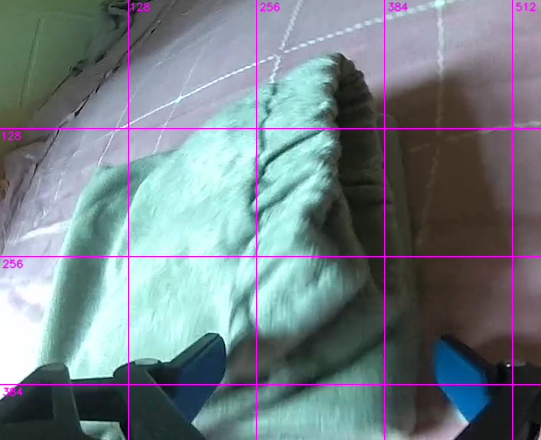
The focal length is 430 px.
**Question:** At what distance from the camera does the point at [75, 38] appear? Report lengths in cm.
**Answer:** The camera is 137.1 centimetres from the point at [75, 38].

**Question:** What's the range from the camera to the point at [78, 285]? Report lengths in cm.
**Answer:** It's about 30.7 centimetres away.

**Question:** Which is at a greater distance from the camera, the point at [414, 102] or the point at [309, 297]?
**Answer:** That would be the point at [414, 102].

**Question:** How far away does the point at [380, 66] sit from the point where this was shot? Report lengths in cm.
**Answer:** 29.2 centimetres or so.

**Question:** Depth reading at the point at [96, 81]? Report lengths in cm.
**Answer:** About 97.8 centimetres from the camera.

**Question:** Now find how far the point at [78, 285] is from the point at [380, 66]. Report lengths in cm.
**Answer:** 27.7 centimetres or so.

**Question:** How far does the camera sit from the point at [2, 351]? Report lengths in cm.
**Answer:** About 45.1 centimetres from the camera.

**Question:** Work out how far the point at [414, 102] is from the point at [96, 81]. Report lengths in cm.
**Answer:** I'd say 94.1 centimetres.

